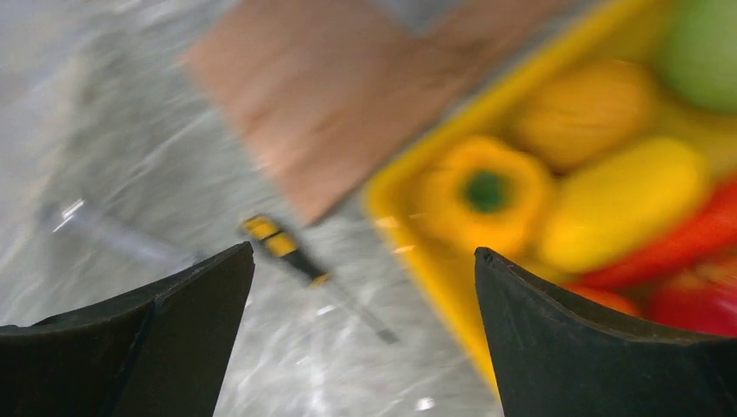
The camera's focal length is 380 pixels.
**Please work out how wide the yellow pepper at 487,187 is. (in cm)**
Just about 7.0 centimeters.

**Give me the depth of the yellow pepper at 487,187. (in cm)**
Somewhere near 22.2 centimeters.

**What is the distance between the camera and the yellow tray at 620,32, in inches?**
About 9.7 inches.

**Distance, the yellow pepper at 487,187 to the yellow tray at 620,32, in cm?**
approx 14.4 centimeters

